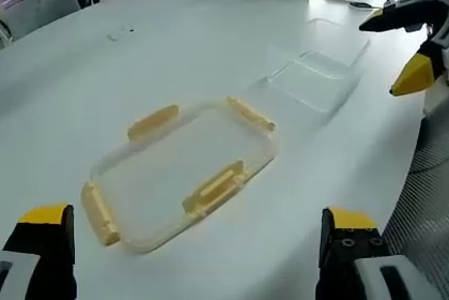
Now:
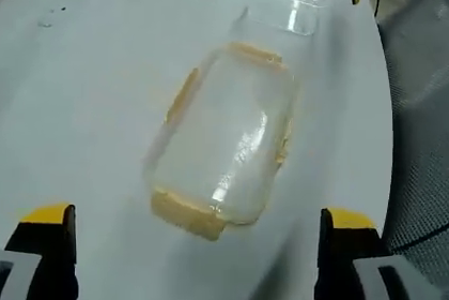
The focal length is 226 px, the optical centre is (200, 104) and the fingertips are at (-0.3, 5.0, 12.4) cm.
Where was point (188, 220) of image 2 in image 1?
[95, 219]
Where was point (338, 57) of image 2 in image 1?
[345, 141]
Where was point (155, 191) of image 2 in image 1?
[87, 183]
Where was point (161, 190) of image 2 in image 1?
[91, 185]
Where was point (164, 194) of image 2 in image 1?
[90, 188]
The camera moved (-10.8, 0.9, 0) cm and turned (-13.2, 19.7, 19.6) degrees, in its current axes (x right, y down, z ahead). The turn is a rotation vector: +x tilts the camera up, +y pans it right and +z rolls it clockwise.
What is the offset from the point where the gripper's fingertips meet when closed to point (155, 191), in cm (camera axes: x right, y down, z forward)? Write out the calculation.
In image 1: (87, 183)
Lens distortion: too large to triangulate
Depth: about 16.5 cm
Right of the camera: about -3.5 cm
Down from the camera: about 6.8 cm
From the fingertips = (right, down, depth) - fingertips = (-3.5, 6.8, 16.5) - (-0.3, 5.0, 12.4) = (-3.2, 1.8, 4.1) cm
Is that point where the fingertips would close? no
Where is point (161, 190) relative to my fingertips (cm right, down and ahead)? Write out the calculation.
In image 1: (91, 185)
Lens distortion: too large to triangulate
Depth: about 16.5 cm
Right of the camera: about -3.0 cm
Down from the camera: about 6.6 cm
From the fingertips = (right, down, depth) - fingertips = (-3.0, 6.6, 16.5) - (-0.3, 5.0, 12.4) = (-2.7, 1.6, 4.1) cm
Is that point where the fingertips would close? no
